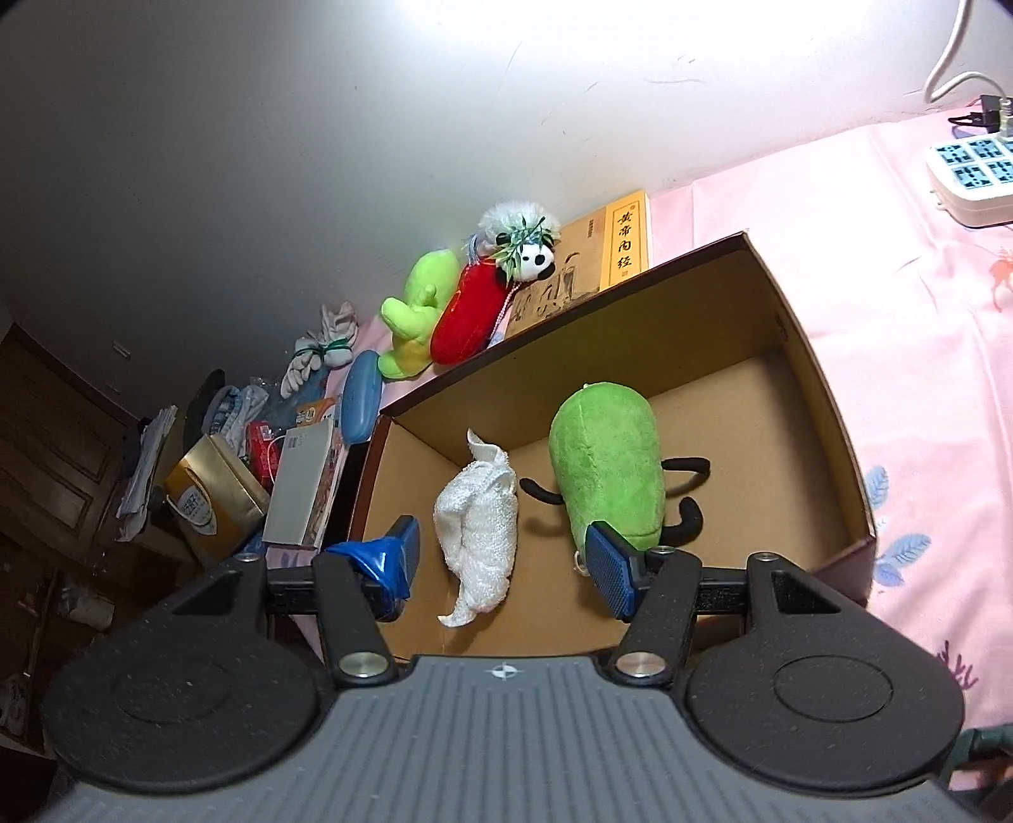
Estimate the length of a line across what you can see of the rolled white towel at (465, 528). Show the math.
Real size ≈ 6.5 cm
Endpoints: (434, 530), (516, 525)
Apparent size = √((516 - 434)² + (530 - 525)²) = 82 px
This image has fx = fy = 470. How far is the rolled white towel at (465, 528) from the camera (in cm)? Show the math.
Distance = focal length · real size / apparent size = 470 · 6.5 / 82 = 37.3 cm
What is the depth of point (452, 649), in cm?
35.8
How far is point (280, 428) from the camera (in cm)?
83.7
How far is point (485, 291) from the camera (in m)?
0.570
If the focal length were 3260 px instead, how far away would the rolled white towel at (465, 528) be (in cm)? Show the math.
Distance = focal length · real size / apparent size = 3260 · 6.5 / 82 = 258.4 cm
